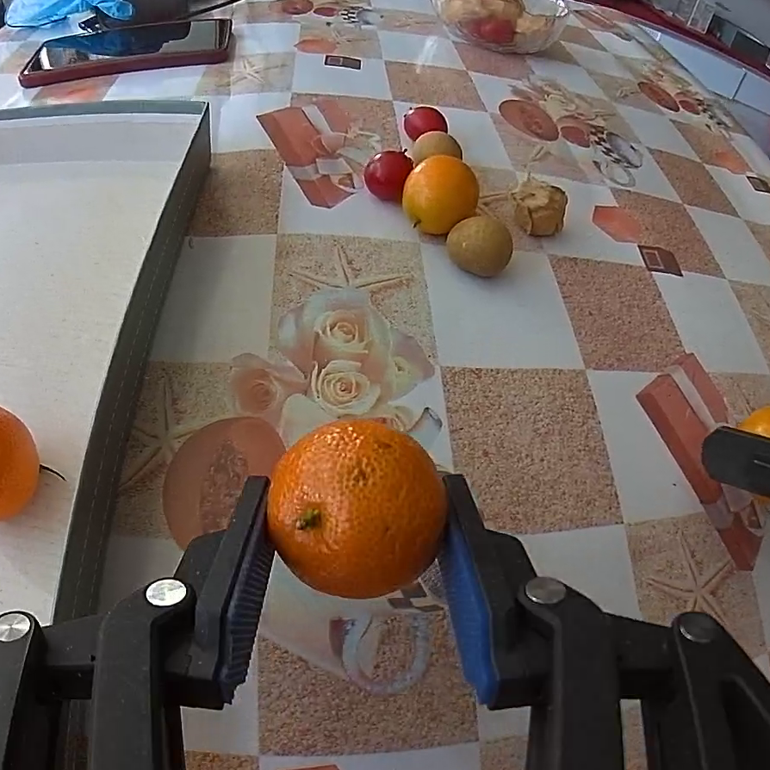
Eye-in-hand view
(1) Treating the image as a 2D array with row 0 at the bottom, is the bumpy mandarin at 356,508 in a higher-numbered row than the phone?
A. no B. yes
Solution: A
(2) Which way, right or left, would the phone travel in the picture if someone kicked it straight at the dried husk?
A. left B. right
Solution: B
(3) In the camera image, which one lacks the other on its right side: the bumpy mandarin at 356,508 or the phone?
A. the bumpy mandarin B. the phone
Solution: A
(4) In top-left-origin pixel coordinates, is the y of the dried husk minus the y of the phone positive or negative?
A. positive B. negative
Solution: A
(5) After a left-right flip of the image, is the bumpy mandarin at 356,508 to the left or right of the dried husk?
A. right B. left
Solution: A
